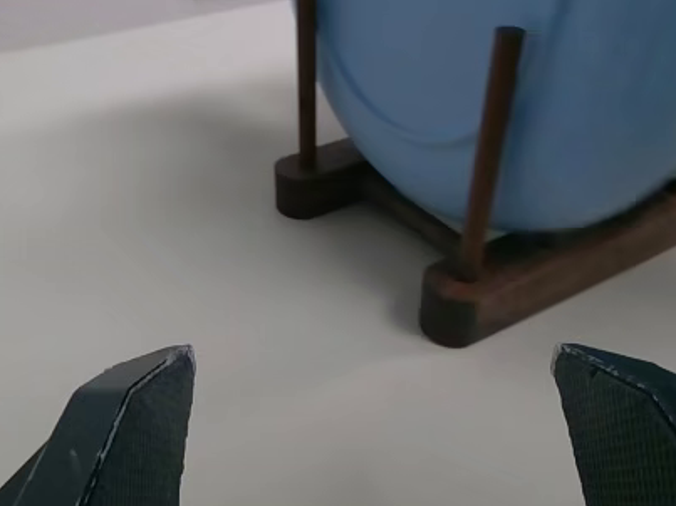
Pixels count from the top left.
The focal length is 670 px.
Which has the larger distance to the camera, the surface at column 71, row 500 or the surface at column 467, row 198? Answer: surface at column 467, row 198
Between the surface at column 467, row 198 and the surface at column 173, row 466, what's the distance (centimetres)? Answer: 14.0
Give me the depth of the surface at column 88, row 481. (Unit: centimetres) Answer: 6.1
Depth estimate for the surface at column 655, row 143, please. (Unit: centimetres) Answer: 17.6
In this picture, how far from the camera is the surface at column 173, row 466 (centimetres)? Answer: 8.9
